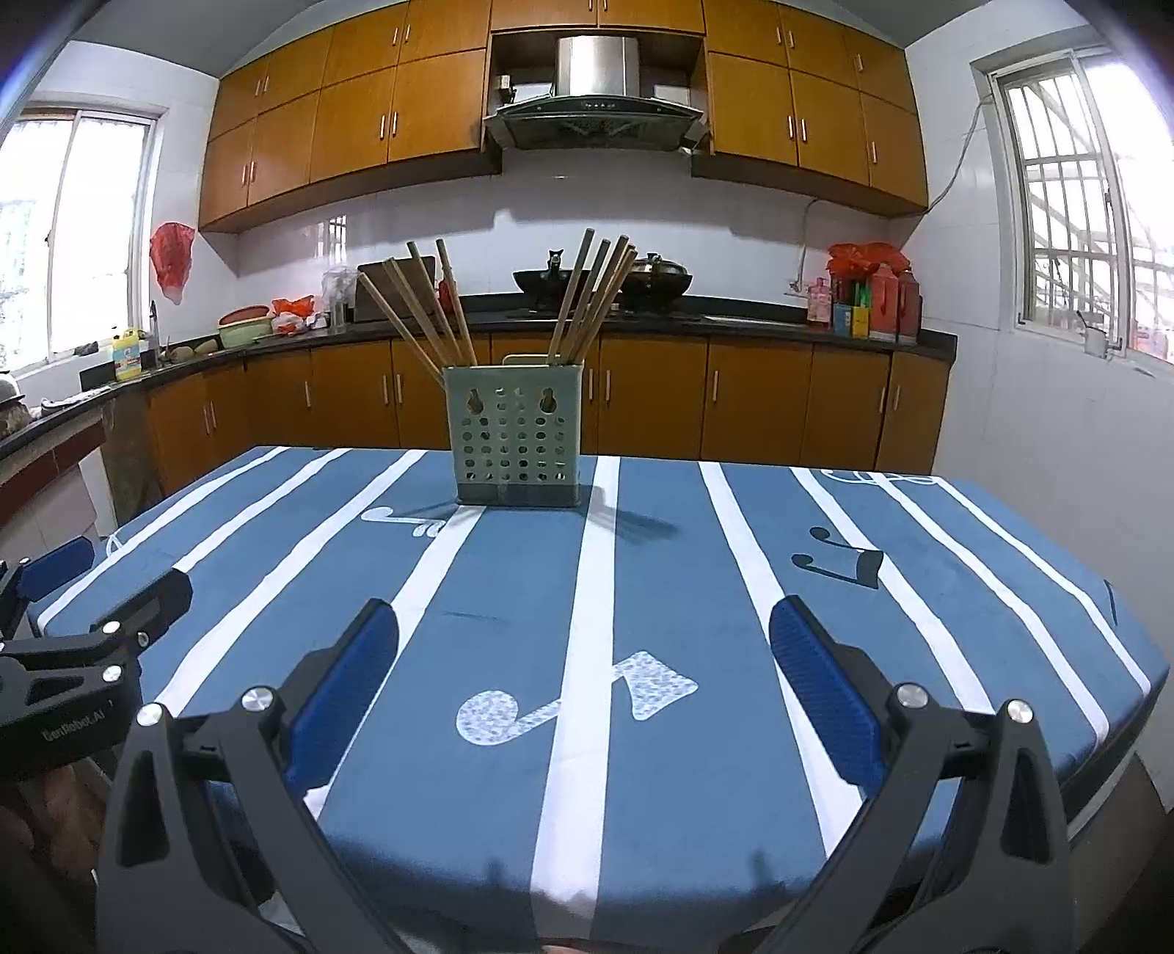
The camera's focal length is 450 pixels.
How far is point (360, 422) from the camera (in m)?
1.601
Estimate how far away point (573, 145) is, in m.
1.650
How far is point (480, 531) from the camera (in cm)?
40.5
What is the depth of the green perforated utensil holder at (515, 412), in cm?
44.0
